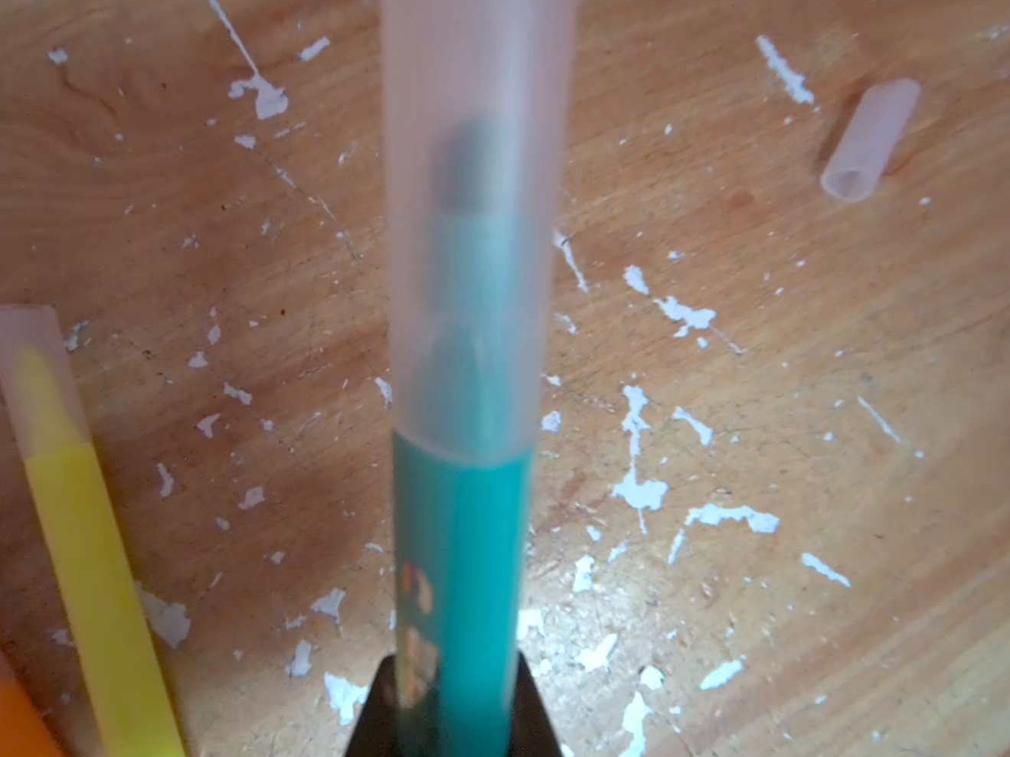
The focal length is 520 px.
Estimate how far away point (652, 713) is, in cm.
15.4
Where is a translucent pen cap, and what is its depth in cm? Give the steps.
Position in the image: (23, 330)
Endpoints: (15, 304), (56, 447)
Size in the image = √((56 - 15)² + (447 - 304)²) = 149 px
Actual size ≈ 3.5 cm
Distance = focal length × actual size / size in the image = 520 × 3.5 / 149 = 12.2 cm
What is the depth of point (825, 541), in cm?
16.6
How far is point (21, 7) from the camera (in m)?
0.144
